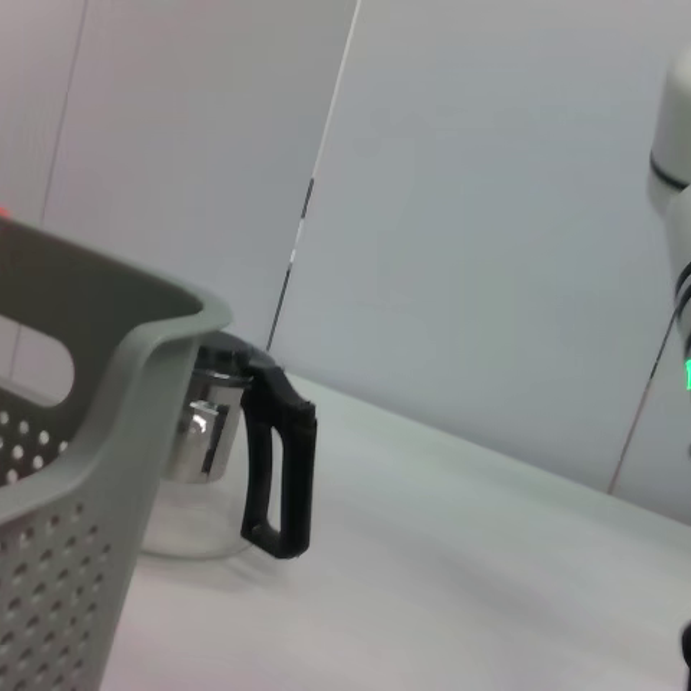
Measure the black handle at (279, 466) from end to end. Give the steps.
Physical size ≈ 10.9 cm
Edges: (279, 367), (279, 557)
Size in the image = 557 − 367 = 190 px
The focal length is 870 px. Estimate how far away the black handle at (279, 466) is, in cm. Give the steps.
Depth = focal length × physical size ÷ size in the image = 870 × 10.9 ÷ 190 = 49.9 cm
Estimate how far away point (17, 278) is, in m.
0.33
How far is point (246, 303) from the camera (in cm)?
89.3
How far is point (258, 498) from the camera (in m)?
0.51
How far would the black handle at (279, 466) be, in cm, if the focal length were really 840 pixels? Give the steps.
Depth = focal length × physical size ÷ size in the image = 840 × 10.9 ÷ 190 = 48.2 cm
